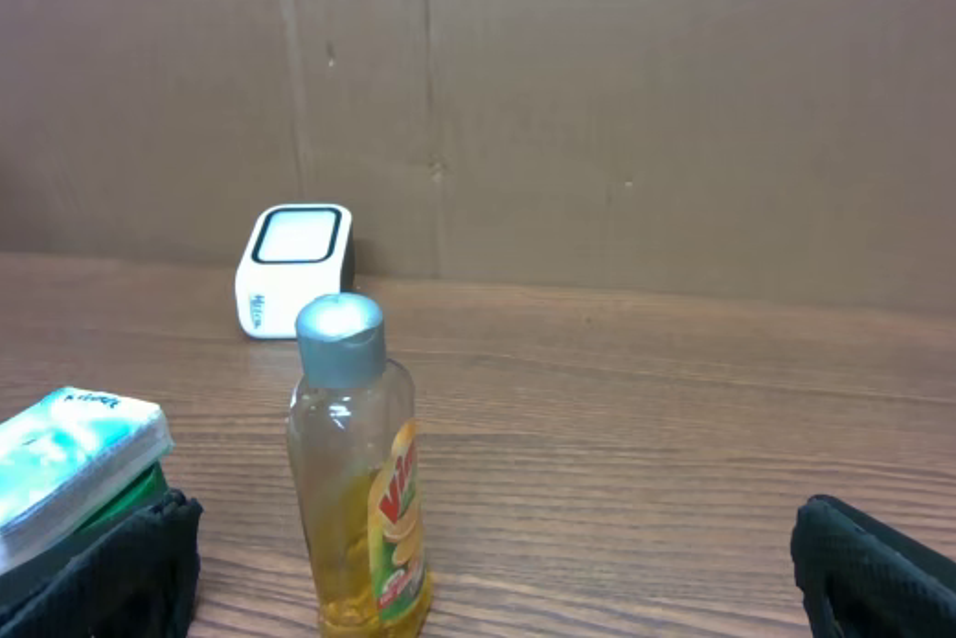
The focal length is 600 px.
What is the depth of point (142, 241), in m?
0.70
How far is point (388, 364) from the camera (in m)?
0.23
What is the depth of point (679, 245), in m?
0.60
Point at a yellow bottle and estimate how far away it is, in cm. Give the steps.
Location: (350, 427)
Opposite edges: (292, 473), (416, 461)
Size in the image = sqrt((416 - 292)**2 + (473 - 461)**2) = 125 px
Actual size ~ 4.7 cm
Depth = focal length * actual size / size in the image = 600 * 4.7 / 125 = 22.6 cm
